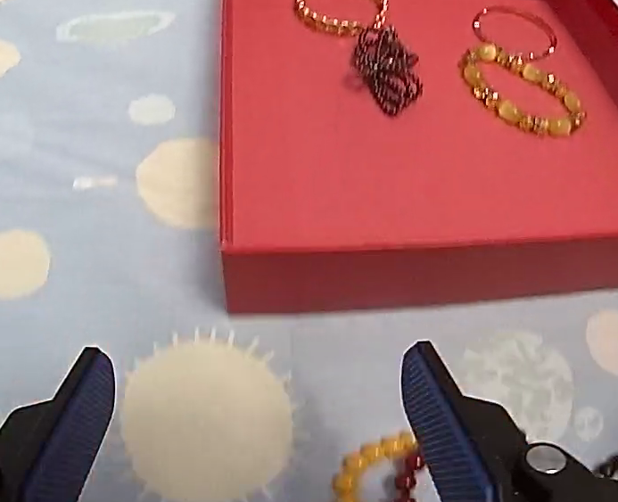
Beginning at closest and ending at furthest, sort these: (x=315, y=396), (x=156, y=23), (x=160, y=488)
(x=160, y=488) < (x=315, y=396) < (x=156, y=23)

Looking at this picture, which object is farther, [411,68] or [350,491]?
[411,68]

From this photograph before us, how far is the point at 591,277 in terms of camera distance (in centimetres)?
21.0

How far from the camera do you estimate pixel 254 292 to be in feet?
0.62

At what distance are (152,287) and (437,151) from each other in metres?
0.15

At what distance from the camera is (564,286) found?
215mm

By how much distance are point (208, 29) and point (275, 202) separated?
5.27 inches

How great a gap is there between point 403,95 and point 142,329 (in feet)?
0.57

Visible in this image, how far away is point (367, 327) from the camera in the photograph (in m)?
0.21

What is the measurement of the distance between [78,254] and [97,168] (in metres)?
0.05

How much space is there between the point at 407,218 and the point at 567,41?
0.21m

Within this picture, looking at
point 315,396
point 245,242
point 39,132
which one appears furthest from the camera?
point 39,132

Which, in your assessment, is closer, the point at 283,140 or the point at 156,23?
the point at 283,140

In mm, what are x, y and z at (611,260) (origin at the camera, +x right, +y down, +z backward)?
(122, 6, -198)

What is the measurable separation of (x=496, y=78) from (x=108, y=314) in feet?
0.80

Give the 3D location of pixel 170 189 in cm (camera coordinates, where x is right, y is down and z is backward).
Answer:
(-6.1, -2.7, -23.5)

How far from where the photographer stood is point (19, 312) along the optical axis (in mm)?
196

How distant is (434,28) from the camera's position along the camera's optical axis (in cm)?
31.6

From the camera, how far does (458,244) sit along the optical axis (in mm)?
173

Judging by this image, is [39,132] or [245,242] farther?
[39,132]

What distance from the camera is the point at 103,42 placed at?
0.29 meters

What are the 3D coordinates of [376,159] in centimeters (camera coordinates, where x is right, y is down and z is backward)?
(3.2, -4.3, -25.4)

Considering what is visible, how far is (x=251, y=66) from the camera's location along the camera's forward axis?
281mm
